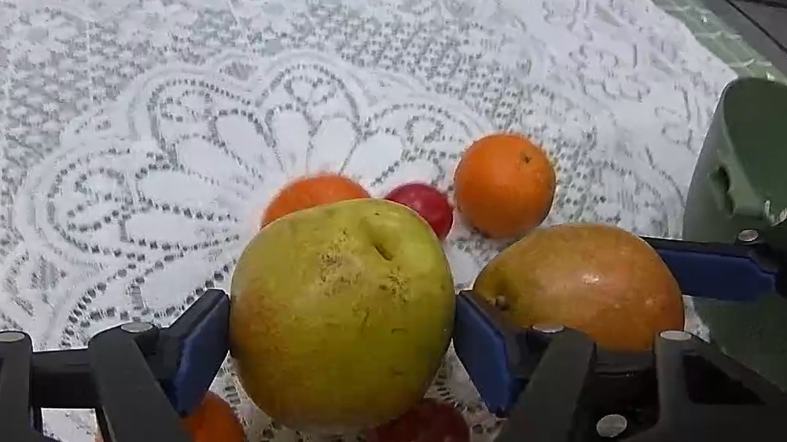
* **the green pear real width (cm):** 5
